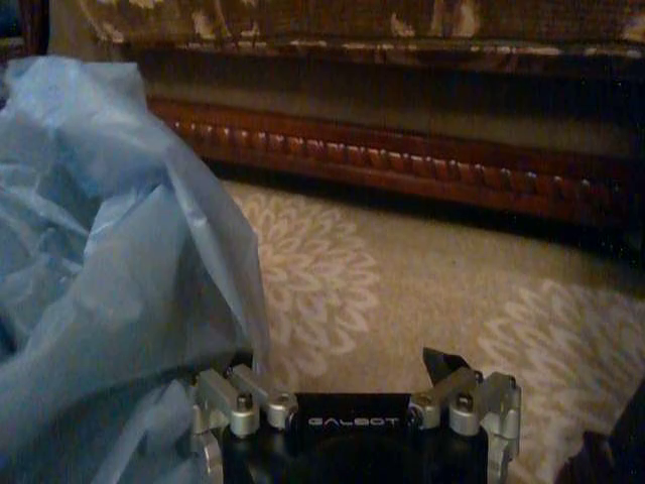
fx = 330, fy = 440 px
[request] What's nearer the camera in this picture, point (130, 46) or point (570, 392)?
[reply] Point (570, 392)
[request] whether point (408, 246) is farther from the viewer than point (288, 361)
[reply] Yes
[request] Please report the distance between the lens and point (298, 248). Answer in cm.
[reply] Around 63.6 centimeters
